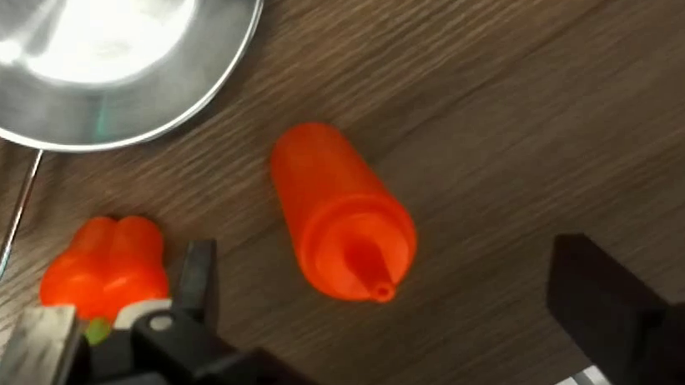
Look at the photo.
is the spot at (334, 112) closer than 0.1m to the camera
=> Nope
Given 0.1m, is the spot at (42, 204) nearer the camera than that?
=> Nope
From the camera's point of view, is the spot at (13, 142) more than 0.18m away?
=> Yep
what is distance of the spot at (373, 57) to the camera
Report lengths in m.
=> Depth: 0.258m.
